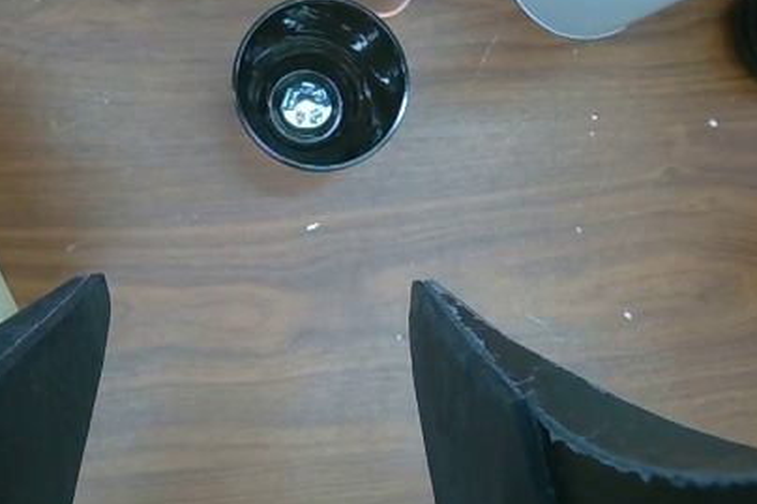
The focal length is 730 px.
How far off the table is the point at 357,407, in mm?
about 0 millimeters
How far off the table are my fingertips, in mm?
about 312 millimeters
